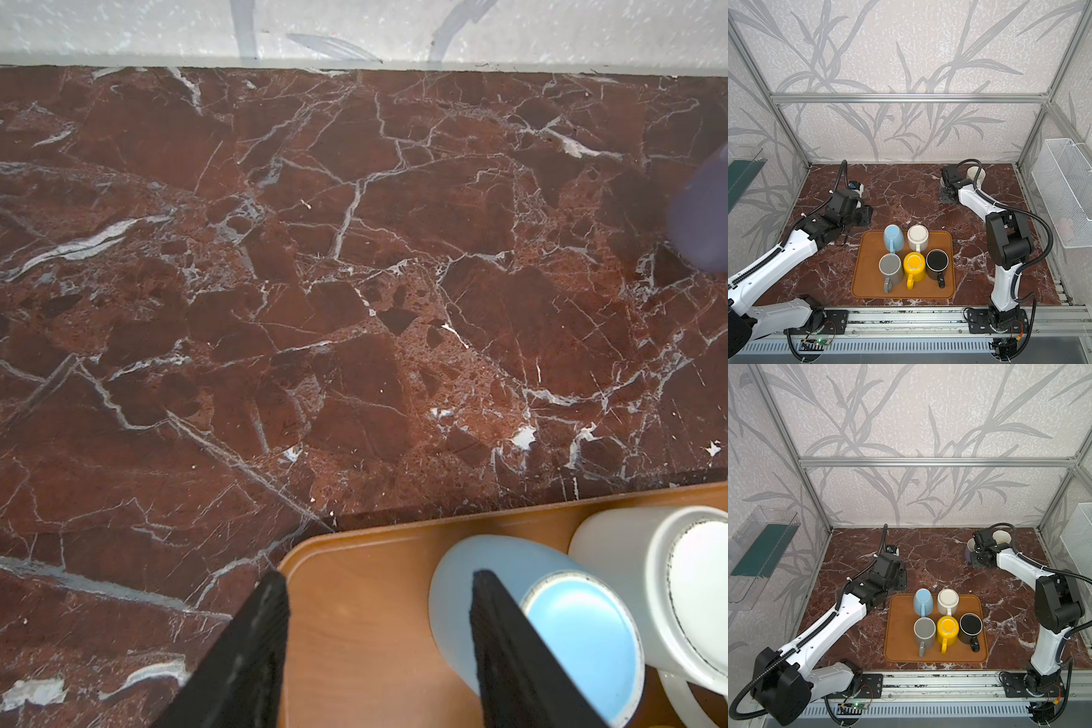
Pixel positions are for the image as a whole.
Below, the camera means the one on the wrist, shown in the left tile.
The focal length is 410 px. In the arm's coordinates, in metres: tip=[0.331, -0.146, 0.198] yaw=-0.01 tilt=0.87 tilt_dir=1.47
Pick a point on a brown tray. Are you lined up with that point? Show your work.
Brown tray: pixel (354, 629)
Spot straight below the gripper: (344, 565)
Offset right in the image ≈ 0.006 m
Offset up in the image ≈ -0.035 m
Image right, in the arm's axes = (cos(yaw), sin(yaw)) = (cos(-0.01), sin(-0.01)) = (1.000, -0.010)
Image up, in the arm's axes = (-sin(yaw), cos(yaw)) = (0.010, 1.000)
Move = offset right * image right + offset up * image up = 0.006 * (1.000, -0.010) + (-0.035) * (0.010, 1.000) = (0.006, -0.035) m
Goal = tip + move = (0.331, -0.146) + (0.006, -0.035) = (0.337, -0.181) m
Length of the move = sqrt(0.006^2 + (-0.035)^2) = 0.036 m
Lined up (within 0.02 m)? 0.036 >= 0.02, so no
